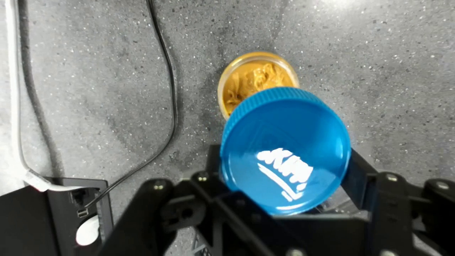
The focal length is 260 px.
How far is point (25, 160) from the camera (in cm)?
39.8
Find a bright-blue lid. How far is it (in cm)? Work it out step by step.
Pixel: (285, 152)
Opposite edges: (230, 116), (340, 184)
Size in pixels = √((340 - 230)² + (184 - 116)²) = 129 px
Actual size ≈ 7.4 cm
Depth = focal length × actual size / size in pixels = 260 × 7.4 / 129 = 14.9 cm
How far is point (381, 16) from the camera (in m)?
0.30
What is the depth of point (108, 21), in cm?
32.5
